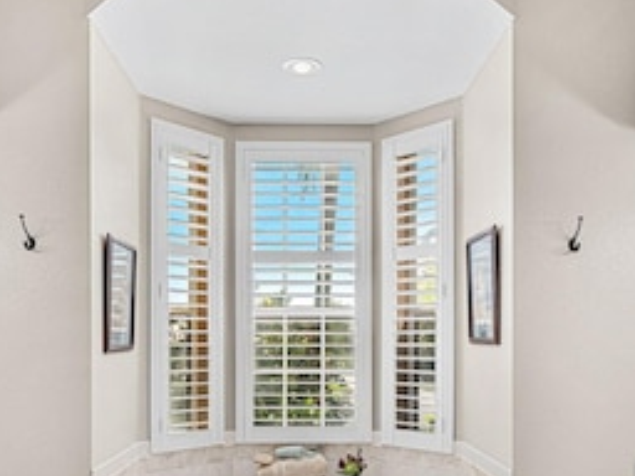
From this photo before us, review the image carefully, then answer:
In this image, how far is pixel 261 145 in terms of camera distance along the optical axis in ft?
13.1

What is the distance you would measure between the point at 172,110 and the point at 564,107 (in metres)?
1.90

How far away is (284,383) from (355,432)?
477mm

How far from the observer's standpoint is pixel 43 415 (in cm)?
282

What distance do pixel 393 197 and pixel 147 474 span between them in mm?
1924

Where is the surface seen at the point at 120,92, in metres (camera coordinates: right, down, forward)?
(-0.90, -0.64, 3.35)

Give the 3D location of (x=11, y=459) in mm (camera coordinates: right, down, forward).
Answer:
(-1259, 916, 2793)

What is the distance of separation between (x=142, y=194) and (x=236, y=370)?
105 centimetres

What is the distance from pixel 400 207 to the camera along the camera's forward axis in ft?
12.7

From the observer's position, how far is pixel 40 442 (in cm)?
281

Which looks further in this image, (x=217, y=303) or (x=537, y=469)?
(x=217, y=303)

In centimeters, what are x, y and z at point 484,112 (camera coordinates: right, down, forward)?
(76, -54, 336)

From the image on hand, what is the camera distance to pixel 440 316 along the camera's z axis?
354cm

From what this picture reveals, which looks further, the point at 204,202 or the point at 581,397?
the point at 204,202

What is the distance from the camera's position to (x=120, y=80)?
336cm

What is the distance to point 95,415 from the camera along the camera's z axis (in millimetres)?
2865

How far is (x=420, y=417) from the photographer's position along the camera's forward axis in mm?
3590

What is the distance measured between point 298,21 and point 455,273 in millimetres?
1424

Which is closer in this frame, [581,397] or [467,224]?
[581,397]

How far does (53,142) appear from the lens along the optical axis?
2.98 metres

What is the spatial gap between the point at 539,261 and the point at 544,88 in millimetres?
719
